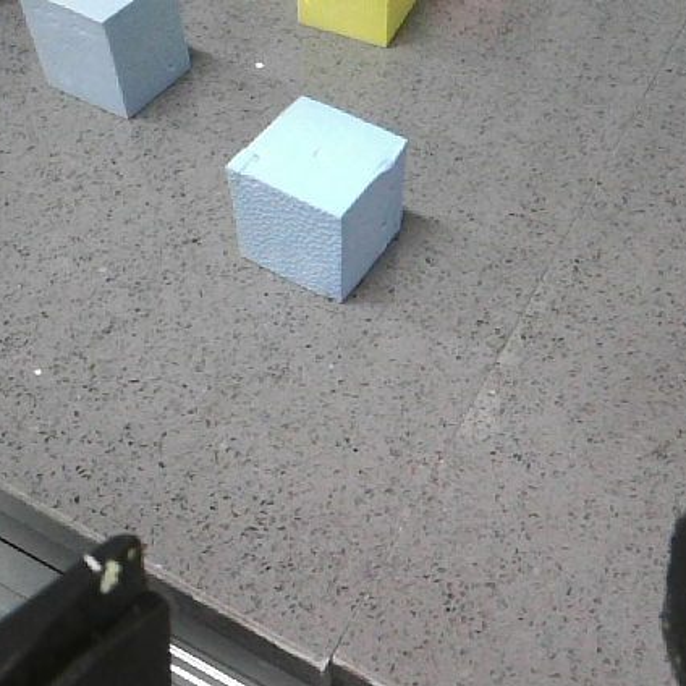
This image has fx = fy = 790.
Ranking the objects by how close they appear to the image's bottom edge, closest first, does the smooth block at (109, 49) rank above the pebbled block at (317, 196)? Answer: no
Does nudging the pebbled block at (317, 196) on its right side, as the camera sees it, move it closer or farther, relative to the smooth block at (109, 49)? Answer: closer
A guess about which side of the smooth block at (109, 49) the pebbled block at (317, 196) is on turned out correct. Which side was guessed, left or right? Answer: right
